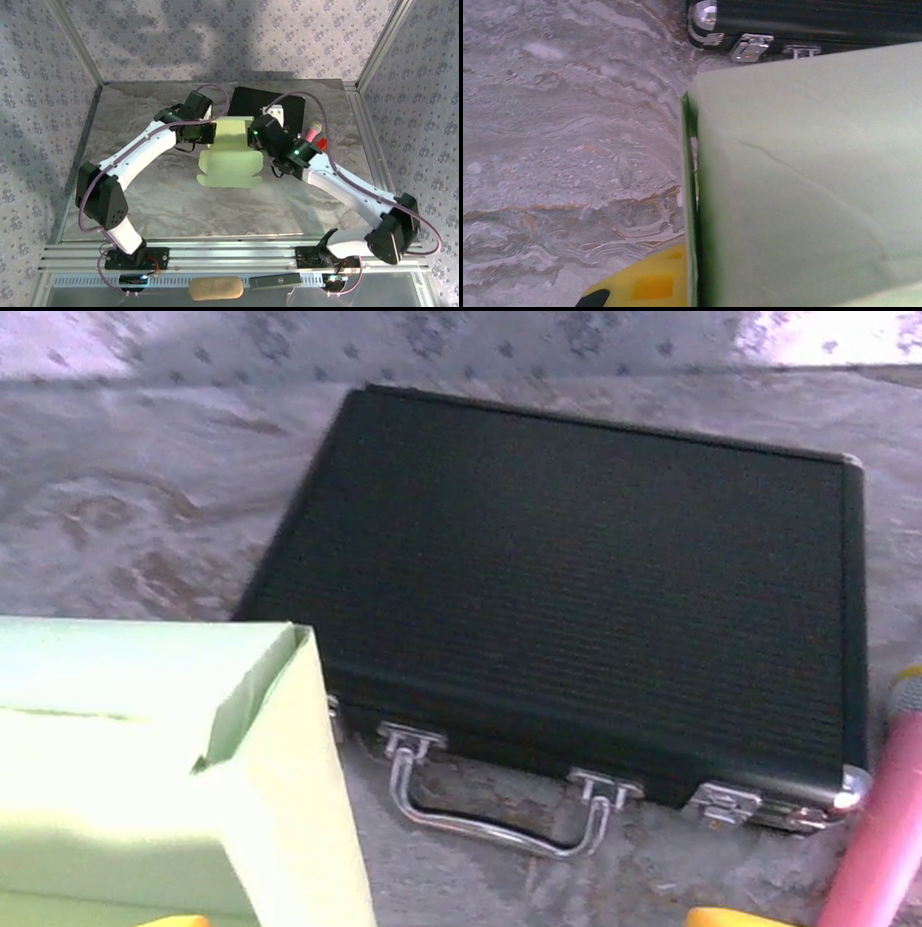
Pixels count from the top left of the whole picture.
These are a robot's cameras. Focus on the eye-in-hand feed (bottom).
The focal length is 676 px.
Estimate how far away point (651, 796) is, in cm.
31.4
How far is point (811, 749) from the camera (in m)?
0.279
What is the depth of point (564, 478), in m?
0.360
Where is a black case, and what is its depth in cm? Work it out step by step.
Position in the image: (578, 605)
Edge pixels: (248, 587), (868, 680)
Span in pixels = √((868 − 248)² + (680 − 587)²) = 627 px
Physical span ≈ 29.1 cm
Distance from the camera = focal length × physical span / span in pixels = 676 × 29.1 / 627 = 31.4 cm
